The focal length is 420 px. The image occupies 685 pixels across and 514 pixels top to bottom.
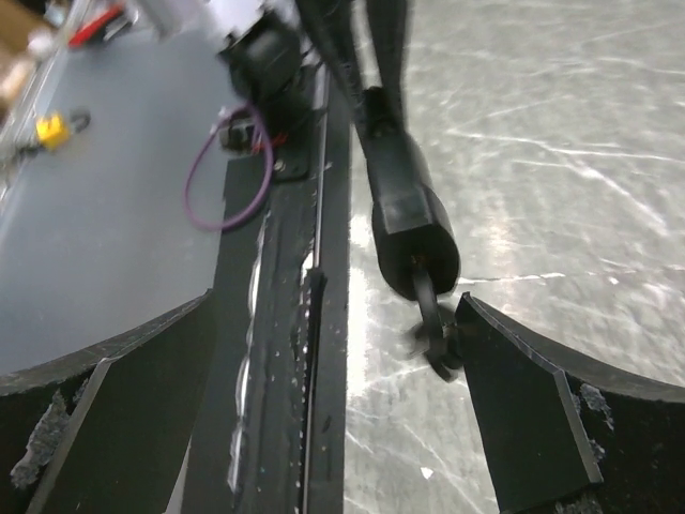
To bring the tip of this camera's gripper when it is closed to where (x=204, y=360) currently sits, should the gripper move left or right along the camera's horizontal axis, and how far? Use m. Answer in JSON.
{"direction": "left", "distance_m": 0.042}

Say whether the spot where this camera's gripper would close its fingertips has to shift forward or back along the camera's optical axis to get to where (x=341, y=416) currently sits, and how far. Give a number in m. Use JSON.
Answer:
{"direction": "forward", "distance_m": 0.244}

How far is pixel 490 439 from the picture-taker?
115 mm

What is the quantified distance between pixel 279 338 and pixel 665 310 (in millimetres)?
360

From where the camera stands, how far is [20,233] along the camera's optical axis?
0.598 meters

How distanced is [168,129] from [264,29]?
263mm

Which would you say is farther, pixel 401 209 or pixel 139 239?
pixel 139 239

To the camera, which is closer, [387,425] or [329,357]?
[387,425]

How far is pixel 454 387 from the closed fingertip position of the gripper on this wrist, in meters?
0.271

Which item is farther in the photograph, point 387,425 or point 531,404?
point 387,425

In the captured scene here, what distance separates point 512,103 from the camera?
1.650 ft

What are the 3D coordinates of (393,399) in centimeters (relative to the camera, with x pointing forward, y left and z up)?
(38.7, -4.0, -13.4)

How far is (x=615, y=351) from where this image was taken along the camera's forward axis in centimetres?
36.2

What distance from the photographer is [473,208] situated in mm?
453

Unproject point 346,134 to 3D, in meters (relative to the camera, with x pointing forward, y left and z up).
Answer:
(0.545, 0.005, 0.156)

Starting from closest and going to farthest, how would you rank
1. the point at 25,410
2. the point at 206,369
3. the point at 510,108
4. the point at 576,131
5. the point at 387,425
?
the point at 25,410 → the point at 206,369 → the point at 387,425 → the point at 576,131 → the point at 510,108

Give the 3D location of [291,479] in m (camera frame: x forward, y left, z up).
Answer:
(0.375, 0.053, -0.202)

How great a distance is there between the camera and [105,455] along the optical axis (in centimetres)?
8.4

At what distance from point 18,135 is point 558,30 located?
2.780 ft

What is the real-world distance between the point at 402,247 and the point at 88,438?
10.0 centimetres

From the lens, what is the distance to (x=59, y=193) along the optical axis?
0.616 meters

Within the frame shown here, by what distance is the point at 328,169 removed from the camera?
527mm

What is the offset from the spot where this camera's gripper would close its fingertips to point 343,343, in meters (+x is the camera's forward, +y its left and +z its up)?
(0.275, 0.002, -0.071)

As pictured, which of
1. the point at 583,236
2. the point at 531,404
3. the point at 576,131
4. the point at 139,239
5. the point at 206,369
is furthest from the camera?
the point at 139,239

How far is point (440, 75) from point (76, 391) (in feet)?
1.854

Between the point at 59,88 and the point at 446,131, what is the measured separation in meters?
0.691

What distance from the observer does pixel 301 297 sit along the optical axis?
453 mm
